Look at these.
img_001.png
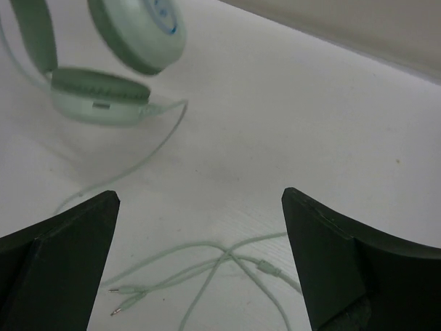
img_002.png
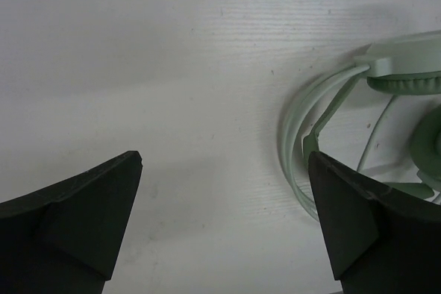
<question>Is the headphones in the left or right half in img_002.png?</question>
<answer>right</answer>
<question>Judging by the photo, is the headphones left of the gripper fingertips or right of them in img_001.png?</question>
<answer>left</answer>
